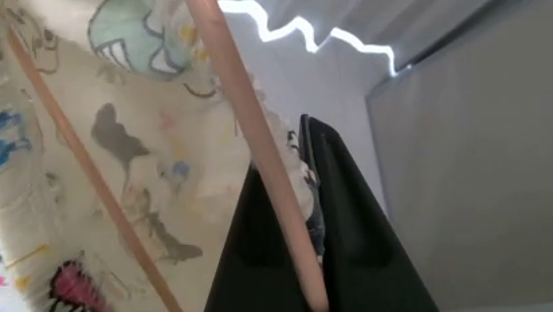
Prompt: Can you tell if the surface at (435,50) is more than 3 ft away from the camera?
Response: Yes.

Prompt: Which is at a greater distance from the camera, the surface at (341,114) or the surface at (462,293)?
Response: surface at (341,114)

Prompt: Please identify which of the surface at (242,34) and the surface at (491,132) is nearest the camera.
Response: surface at (491,132)

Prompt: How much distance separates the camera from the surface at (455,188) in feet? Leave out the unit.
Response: 4.4

